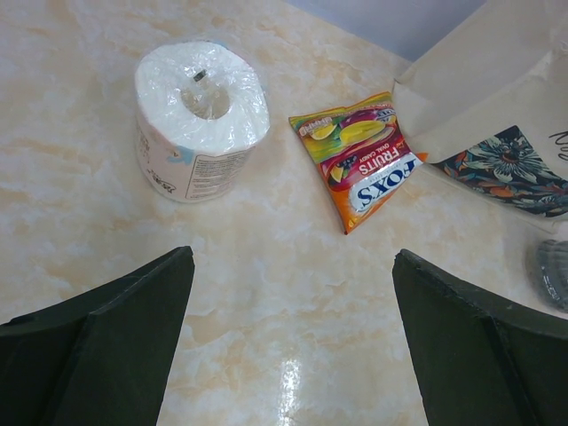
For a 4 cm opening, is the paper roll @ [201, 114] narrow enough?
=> No.
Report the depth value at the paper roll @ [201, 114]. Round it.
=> 0.26 m.
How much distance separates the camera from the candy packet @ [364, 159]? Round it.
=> 0.38 m.
